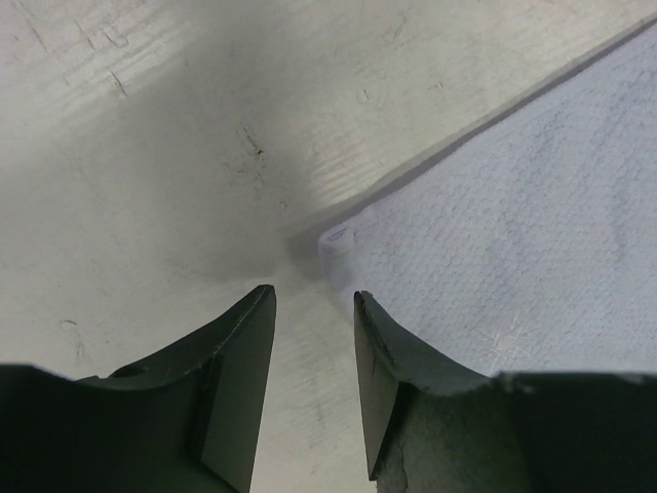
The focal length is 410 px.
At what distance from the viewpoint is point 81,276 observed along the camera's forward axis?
0.142 meters

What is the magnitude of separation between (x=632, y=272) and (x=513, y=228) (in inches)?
3.31

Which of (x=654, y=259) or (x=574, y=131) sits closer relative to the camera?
(x=574, y=131)

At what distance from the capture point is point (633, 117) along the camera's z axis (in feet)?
0.521

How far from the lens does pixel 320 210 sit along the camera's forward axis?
0.149 m

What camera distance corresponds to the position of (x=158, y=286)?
5.91 inches

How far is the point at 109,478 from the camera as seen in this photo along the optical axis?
0.047 meters

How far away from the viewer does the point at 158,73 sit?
0.384 ft

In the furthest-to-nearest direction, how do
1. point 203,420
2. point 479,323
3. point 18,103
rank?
1. point 479,323
2. point 18,103
3. point 203,420

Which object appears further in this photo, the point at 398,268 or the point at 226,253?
the point at 398,268

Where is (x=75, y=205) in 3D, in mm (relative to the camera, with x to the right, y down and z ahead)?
(-81, -15, 130)

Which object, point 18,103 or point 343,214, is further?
point 343,214

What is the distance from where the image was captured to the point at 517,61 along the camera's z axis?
0.138 m

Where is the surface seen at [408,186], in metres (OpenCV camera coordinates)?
(0.031, -0.024, 0.152)

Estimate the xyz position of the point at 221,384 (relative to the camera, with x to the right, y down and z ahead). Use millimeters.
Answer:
(-21, 26, 79)

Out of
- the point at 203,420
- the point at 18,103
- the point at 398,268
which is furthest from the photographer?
the point at 398,268

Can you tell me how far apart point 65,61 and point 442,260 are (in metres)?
0.149

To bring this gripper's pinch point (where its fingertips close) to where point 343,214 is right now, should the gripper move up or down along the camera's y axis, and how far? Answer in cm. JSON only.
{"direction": "up", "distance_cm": 3.1}

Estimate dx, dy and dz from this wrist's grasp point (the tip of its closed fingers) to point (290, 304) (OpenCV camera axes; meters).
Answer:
(-0.010, 0.005, 0.018)

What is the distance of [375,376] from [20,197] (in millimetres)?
122

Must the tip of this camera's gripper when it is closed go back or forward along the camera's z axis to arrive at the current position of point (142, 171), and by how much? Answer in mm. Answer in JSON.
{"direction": "back", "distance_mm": 20}

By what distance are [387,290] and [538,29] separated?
0.110 meters

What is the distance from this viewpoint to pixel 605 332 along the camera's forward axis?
8.69 inches

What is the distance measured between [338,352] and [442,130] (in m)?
0.106

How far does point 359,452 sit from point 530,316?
0.390 feet

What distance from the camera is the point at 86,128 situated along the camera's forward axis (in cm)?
12.0

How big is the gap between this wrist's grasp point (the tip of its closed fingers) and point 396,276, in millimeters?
42
